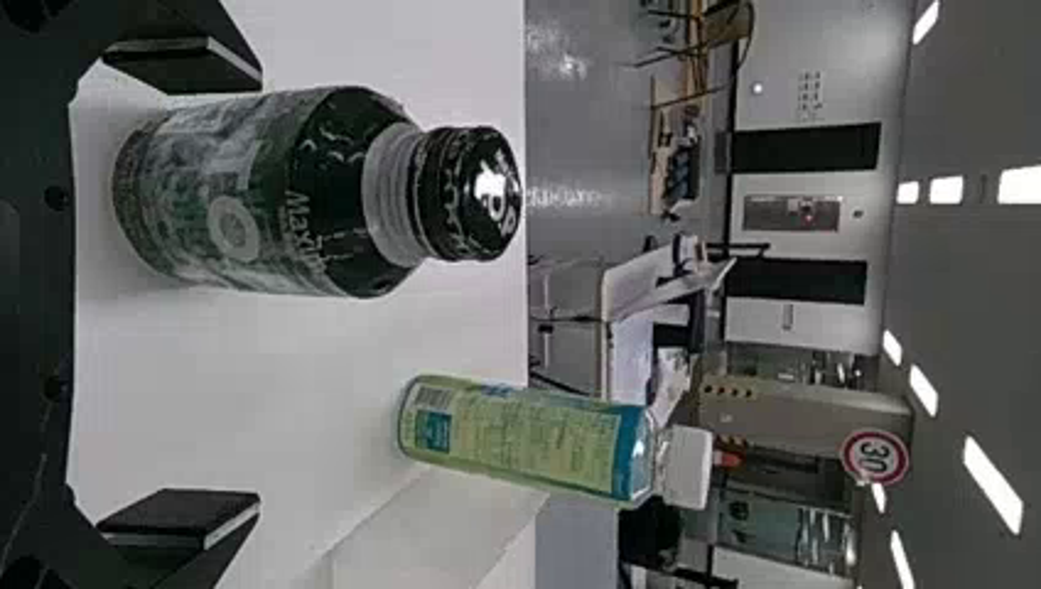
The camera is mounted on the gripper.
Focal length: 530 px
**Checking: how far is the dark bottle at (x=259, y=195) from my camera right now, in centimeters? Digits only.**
14.6

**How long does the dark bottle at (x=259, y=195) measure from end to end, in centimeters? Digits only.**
13.5

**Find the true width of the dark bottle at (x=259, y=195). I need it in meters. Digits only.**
0.060

